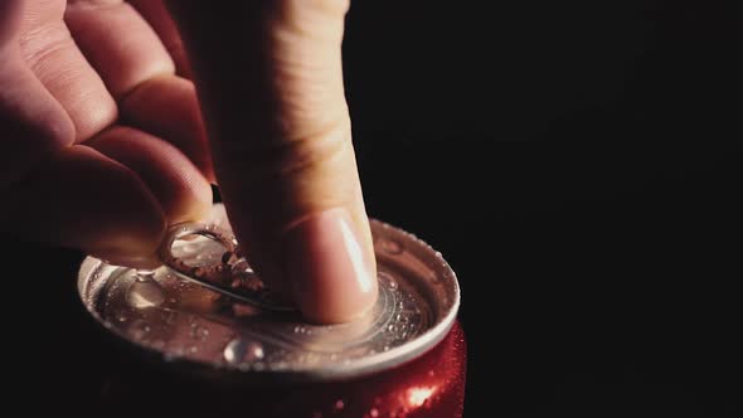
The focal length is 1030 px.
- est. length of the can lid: 5.1 centimetres.
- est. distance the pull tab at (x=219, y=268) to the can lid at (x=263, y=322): 1.4 centimetres.
